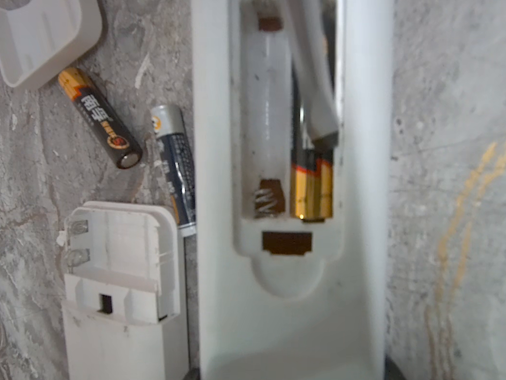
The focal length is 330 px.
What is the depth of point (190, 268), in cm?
12.2
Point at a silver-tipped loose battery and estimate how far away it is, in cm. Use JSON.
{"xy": [176, 160], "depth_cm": 11.0}
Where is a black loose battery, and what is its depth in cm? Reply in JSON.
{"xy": [99, 116], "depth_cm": 12.1}
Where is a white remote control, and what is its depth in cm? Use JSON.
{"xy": [290, 326], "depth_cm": 7.8}
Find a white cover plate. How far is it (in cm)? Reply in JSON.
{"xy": [43, 13], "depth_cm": 13.8}
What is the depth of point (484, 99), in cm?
7.9
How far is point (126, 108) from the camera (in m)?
0.127
